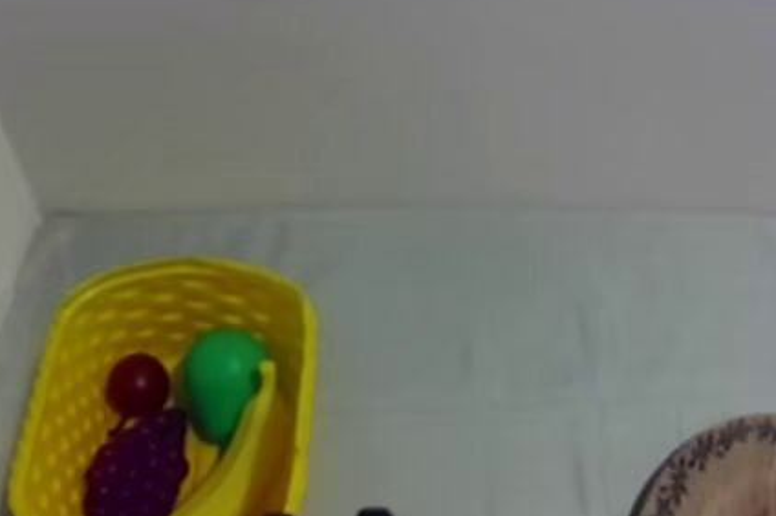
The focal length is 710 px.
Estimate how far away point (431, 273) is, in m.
0.626
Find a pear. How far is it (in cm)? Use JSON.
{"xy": [220, 379], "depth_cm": 50.5}
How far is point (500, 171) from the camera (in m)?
0.640
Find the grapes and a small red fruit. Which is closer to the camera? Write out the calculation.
Grapes: at (134, 487), depth: about 46.9 cm
Small red fruit: at (138, 379), depth: about 52.7 cm
Comparison: 46.9 < 52.7
Closer to the camera: grapes
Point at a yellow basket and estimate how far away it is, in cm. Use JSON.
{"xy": [61, 430], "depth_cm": 47.0}
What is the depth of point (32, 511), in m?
0.426
